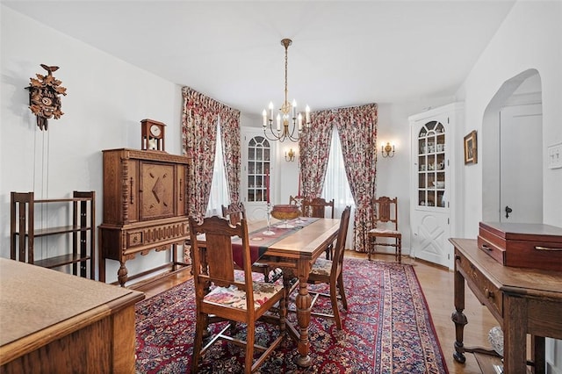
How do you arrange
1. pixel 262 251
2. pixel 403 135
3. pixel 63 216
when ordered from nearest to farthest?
pixel 262 251
pixel 63 216
pixel 403 135

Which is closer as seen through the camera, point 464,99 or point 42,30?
point 42,30

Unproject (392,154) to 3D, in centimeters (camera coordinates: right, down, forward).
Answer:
(202, -58, 488)

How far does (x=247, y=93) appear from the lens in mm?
4391

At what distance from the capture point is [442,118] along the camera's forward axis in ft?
13.3

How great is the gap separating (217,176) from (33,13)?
3105 millimetres

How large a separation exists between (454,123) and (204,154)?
12.6ft

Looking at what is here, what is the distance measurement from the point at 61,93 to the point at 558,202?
13.2ft

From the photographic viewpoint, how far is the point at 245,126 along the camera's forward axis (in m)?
5.61

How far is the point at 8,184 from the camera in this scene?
2.35 meters

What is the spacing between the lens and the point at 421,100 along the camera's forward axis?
4621 millimetres

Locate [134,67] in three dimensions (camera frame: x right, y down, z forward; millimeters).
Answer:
(-1871, -1534, 3430)

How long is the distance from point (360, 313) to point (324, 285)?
0.80 meters

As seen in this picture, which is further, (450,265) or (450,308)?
(450,265)

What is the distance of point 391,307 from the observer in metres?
2.69

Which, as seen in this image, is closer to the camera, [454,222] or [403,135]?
[454,222]

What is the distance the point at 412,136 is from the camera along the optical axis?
14.8 feet

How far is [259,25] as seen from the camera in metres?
2.49

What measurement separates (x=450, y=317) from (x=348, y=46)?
285 cm

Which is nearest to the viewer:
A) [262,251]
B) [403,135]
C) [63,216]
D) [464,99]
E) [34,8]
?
[262,251]

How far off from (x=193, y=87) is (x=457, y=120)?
3.95 meters

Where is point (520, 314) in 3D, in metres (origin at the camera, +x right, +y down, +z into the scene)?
(0.96, 0.51, 1.07)

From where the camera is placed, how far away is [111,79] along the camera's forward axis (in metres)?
3.18
